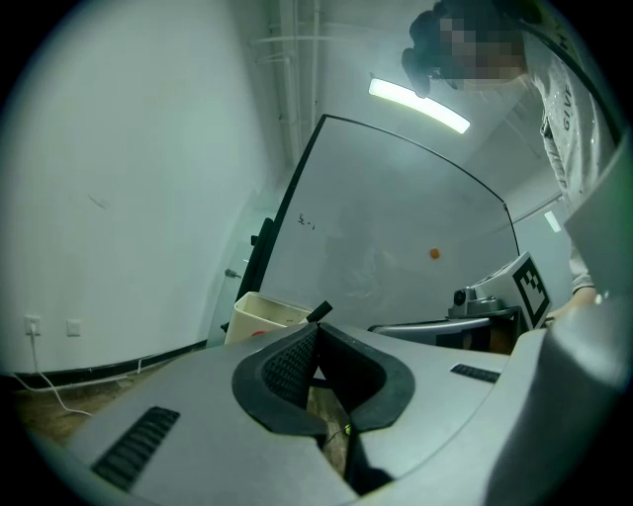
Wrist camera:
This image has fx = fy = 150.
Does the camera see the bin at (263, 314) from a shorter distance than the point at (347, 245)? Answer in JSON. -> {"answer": true}
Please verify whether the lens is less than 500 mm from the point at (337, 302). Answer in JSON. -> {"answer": true}
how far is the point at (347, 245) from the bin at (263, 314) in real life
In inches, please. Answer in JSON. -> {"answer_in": 9.3}
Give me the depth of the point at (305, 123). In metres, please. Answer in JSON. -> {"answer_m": 2.130}
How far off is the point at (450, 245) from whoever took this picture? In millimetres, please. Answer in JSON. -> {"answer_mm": 394}
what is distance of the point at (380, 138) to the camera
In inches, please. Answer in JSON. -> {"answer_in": 20.2}
